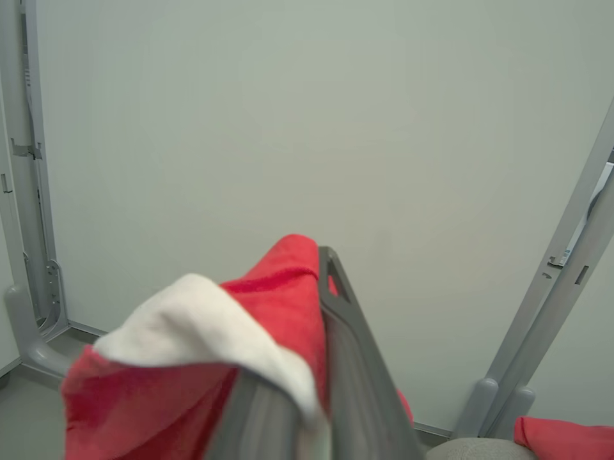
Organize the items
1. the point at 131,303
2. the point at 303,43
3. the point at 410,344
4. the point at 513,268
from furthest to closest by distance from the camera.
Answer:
the point at 131,303
the point at 410,344
the point at 513,268
the point at 303,43

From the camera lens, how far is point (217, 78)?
0.515 meters

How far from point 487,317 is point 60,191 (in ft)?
2.916

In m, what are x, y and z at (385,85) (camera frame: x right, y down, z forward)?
(0.119, -0.221, 0.476)

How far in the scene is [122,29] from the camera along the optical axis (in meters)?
0.510

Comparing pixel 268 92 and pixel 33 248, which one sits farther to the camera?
pixel 33 248

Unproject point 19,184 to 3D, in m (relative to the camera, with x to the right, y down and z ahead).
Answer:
(-0.566, -0.089, 0.591)

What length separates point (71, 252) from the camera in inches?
27.25

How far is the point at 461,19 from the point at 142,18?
1.623ft

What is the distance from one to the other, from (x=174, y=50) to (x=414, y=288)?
1.926 feet

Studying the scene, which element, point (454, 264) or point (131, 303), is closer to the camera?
point (454, 264)

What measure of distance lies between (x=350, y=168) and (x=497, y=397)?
1.757 feet

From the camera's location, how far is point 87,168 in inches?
24.34

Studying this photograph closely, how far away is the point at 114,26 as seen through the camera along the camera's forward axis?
1.675 ft

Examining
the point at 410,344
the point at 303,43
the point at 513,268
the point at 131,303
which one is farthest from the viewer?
the point at 131,303

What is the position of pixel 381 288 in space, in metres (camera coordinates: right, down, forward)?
(0.140, 0.110, 0.592)

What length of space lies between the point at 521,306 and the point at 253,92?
596mm

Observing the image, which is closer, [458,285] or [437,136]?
[437,136]

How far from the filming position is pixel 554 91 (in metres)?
0.443

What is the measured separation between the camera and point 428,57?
1.488 feet

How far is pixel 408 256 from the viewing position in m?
0.564

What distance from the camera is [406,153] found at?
0.507 m

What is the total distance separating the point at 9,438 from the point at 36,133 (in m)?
0.591
